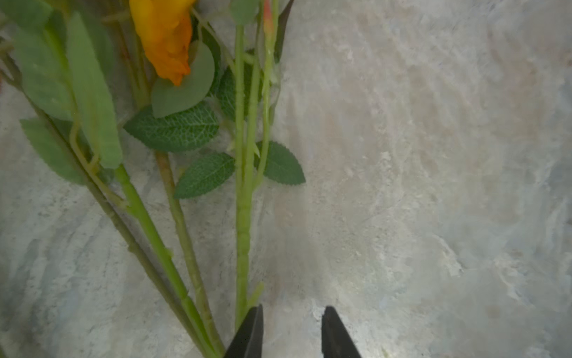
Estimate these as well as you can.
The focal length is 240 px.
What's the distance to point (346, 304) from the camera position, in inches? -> 5.0in
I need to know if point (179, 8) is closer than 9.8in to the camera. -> yes
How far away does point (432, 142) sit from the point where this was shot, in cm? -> 13.8cm
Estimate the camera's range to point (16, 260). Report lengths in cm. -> 12.3cm
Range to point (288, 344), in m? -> 0.125m
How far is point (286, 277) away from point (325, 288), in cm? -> 2.2cm
